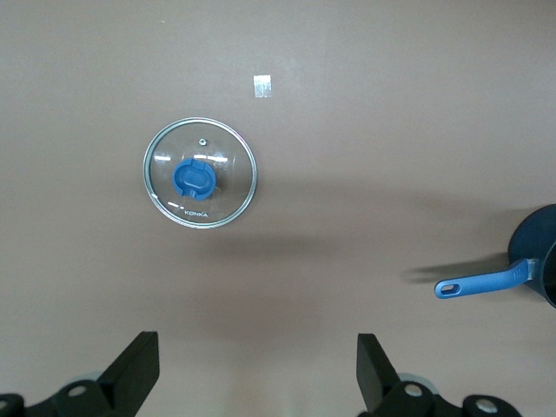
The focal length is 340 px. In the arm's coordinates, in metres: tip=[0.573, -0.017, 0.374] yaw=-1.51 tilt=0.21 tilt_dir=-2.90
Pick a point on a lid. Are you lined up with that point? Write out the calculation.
Lid: at (200, 168)
Spot straight below the gripper: (264, 180)
Offset right in the picture ≈ -0.088 m
Offset up in the picture ≈ 0.029 m
Picture right, in the arm's axes = (cos(yaw), sin(yaw)) = (cos(-1.51), sin(-1.51)) = (0.061, -0.998)
Picture up, in the arm's axes = (-sin(yaw), cos(yaw)) = (0.998, 0.061)
Move = offset right × picture right + offset up × picture up = -0.088 × (0.061, -0.998) + 0.029 × (0.998, 0.061) = (0.024, 0.090) m
New position = tip + move = (0.573, -0.017) + (0.024, 0.090) = (0.597, 0.073) m
Distance to move = √(0.024² + 0.090²) = 0.093 m
Lined up (within 0.02 m)? 0.093 ≥ 0.02, so no
